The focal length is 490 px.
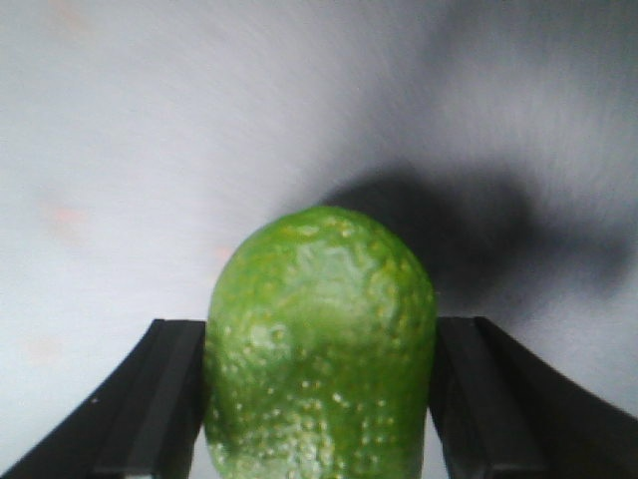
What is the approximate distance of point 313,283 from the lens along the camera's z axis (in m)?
0.097

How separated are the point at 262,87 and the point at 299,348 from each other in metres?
0.071

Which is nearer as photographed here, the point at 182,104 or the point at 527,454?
the point at 527,454

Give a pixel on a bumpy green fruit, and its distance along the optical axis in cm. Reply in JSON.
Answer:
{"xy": [319, 290], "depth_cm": 9.6}

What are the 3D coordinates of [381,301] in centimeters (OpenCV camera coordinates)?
(1.2, 1.5, 9.6)

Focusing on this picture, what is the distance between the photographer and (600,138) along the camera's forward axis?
0.122 meters

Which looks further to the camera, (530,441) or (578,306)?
(578,306)

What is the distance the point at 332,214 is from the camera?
105 mm

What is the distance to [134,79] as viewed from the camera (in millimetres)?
134

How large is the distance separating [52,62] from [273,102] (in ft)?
0.204

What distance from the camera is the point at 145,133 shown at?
0.140 meters

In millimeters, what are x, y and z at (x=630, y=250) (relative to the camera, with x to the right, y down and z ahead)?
(81, 7, 130)

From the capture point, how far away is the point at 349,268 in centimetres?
9.7

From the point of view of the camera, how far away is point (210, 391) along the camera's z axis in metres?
0.102

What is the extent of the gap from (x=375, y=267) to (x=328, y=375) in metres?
0.022

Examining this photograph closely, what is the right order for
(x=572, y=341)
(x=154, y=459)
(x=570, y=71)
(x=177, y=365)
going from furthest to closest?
1. (x=572, y=341)
2. (x=570, y=71)
3. (x=177, y=365)
4. (x=154, y=459)

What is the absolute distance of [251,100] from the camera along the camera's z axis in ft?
0.432

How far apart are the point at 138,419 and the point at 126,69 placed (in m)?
0.093
